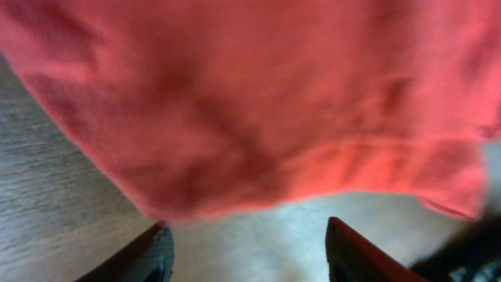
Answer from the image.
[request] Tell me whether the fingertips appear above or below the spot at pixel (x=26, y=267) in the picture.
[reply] above
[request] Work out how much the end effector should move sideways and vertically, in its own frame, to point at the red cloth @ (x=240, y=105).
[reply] left 0.3cm, up 4.0cm
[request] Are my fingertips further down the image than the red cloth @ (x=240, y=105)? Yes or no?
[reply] yes
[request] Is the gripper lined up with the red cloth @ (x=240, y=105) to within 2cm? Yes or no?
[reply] no
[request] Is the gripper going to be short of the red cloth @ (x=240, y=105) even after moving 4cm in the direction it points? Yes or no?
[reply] no
